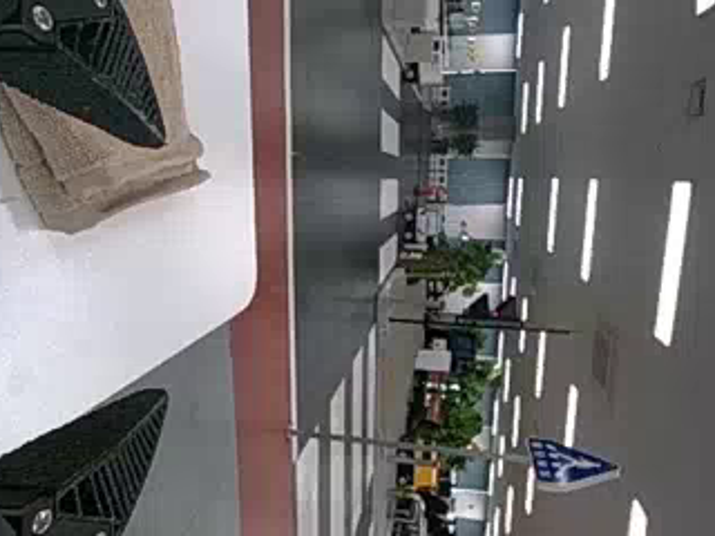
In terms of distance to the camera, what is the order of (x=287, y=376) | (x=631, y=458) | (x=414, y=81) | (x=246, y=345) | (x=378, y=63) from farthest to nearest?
(x=414, y=81), (x=378, y=63), (x=631, y=458), (x=287, y=376), (x=246, y=345)

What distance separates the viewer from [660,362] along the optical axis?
12.701ft

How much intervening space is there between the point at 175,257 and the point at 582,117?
24.642 feet

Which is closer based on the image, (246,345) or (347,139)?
(246,345)

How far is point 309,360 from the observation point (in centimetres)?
375.0

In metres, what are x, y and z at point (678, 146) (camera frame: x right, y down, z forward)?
(2.490, -0.945, 3.726)

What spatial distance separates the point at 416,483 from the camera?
9.304 meters

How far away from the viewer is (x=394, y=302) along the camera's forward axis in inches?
314.61

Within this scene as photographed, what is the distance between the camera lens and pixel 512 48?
13149mm

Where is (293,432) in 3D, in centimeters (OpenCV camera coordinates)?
(-42.0, 108.7, 320.8)

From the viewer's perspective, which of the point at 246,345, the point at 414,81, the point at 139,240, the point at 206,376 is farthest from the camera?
the point at 414,81

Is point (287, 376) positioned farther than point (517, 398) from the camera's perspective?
No

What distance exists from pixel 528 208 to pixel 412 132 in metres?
3.263

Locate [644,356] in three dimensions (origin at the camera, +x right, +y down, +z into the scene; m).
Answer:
(2.496, 0.768, 4.186)

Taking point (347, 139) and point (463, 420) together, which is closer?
point (347, 139)

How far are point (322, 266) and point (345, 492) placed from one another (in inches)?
107.32

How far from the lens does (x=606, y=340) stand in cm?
522.7

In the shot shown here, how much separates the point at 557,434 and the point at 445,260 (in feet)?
11.895

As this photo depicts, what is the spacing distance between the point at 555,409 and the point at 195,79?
8181 mm

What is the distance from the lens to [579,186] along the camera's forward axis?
6.710 meters

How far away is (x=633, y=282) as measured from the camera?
4.556 m

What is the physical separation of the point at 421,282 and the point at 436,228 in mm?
1451

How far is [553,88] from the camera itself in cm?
897.2
